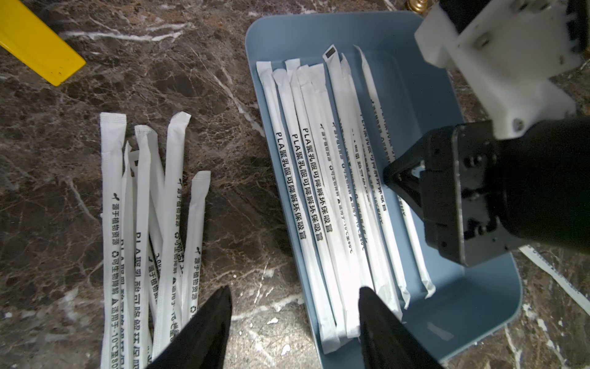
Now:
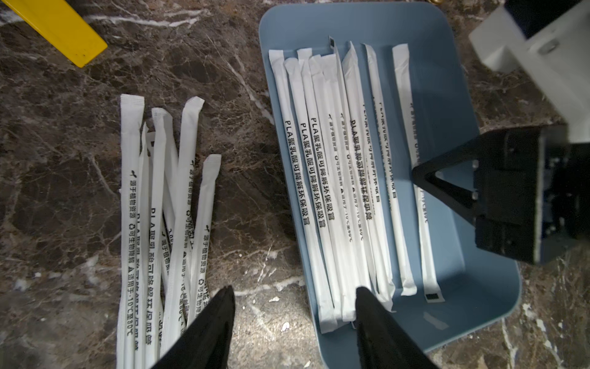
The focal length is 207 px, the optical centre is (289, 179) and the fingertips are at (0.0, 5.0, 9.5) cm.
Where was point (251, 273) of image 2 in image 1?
[246, 294]
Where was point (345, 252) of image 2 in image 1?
[345, 265]
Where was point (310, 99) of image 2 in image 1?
[300, 109]
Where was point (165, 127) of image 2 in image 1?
[150, 145]
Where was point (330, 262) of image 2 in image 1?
[329, 276]
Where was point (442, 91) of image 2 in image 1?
[432, 96]
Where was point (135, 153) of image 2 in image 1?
[117, 174]
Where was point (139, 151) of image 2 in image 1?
[121, 171]
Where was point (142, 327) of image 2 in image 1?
[129, 365]
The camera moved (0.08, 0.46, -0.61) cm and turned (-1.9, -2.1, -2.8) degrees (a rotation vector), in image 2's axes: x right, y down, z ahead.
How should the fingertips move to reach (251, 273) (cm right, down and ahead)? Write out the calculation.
Same point in image 1: (246, 294)
Lens distortion: small
Corrected for the turn = (246, 294) rotated by (1.9, 2.1, 2.8) degrees = (249, 282)
Disparity in y = 282 − 273 = 9 px, too small to triangulate
Depth ≈ 17.6 cm
Right of the camera ≈ -3.3 cm
Down from the camera ≈ 7.5 cm
Offset = (right, down, depth) − fingertips = (-3.3, 7.5, 17.6) − (0.0, 5.0, 9.5) = (-3.3, 2.5, 8.1) cm
Is that point where the fingertips would close? no
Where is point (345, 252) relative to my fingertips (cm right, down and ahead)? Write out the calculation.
Same point in image 1: (345, 265)
Lens distortion: small
Corrected for the turn = (345, 265) rotated by (1.9, 2.1, 2.8) degrees = (348, 261)
Disparity in y = 261 − 252 = 9 px, too small to triangulate
Depth ≈ 18.5 cm
Right of the camera ≈ 5.0 cm
Down from the camera ≈ 6.2 cm
Offset = (right, down, depth) − fingertips = (5.0, 6.2, 18.5) − (0.0, 5.0, 9.5) = (5.0, 1.2, 9.0) cm
Is that point where the fingertips would close? no
